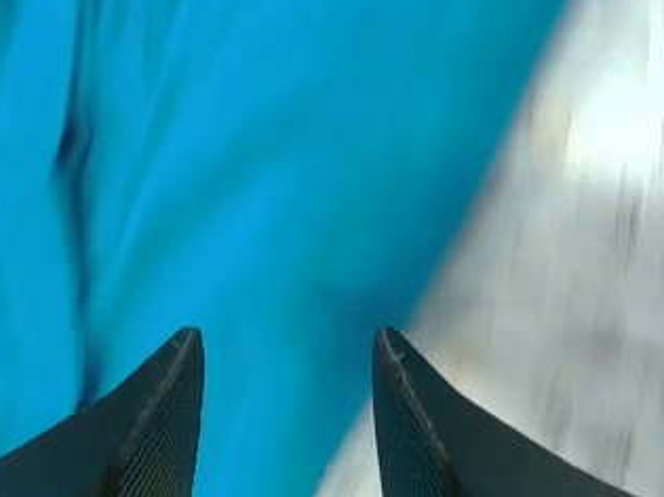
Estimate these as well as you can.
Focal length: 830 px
Query: Answer this for the image: the point at column 420, row 314 closer to the camera than the point at column 388, row 422? Return a boolean.
Result: False
Query: The point at column 422, row 411 — depth?
Result: 103 millimetres
Query: Find the real distance, not the image one, between the point at column 388, row 422 and the point at column 422, row 411.
Result: 23 millimetres
Query: Report the depth value at the point at column 555, row 260.
Result: 159 millimetres
Query: Which is closer: the point at column 407, row 371, the point at column 26, row 466?
Result: The point at column 26, row 466
Query: Along the viewing direction, how far away is the point at column 81, row 245?
Result: 225 millimetres
Query: Any idea how far the point at column 81, row 245 is from the point at column 555, row 260?
Result: 129 millimetres
Query: Straight-line distance, the point at column 420, row 314 to the point at column 407, row 371?
Result: 56 millimetres
